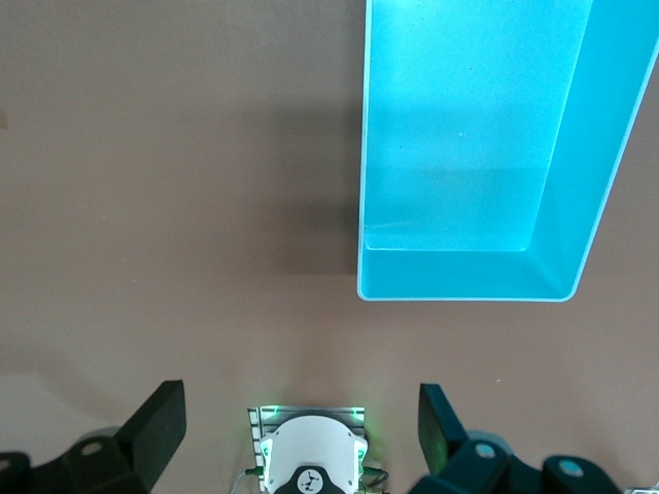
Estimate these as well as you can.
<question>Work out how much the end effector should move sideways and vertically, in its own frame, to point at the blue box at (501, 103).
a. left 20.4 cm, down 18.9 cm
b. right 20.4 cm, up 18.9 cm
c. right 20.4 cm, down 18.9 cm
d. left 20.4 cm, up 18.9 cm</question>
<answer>b</answer>
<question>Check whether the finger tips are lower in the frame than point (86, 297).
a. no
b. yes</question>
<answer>b</answer>
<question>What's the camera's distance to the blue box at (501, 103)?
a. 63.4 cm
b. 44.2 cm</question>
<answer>b</answer>
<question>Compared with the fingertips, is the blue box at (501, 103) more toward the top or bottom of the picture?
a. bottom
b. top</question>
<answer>b</answer>
